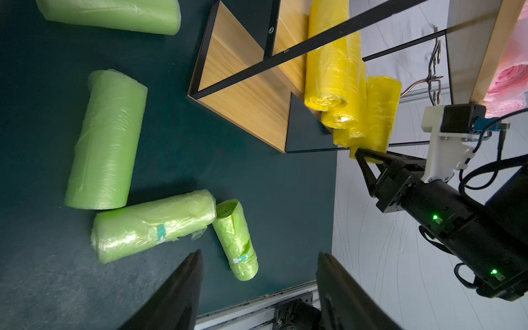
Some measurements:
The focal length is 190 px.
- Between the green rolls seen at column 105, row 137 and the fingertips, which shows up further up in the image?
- The green rolls seen at column 105, row 137
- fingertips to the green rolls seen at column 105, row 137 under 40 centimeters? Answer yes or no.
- Yes
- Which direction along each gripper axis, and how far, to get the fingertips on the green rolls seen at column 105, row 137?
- 16.3 centimeters left, then 2.1 centimeters up, then 12.1 centimeters forward
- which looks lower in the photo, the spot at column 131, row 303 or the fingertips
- The spot at column 131, row 303
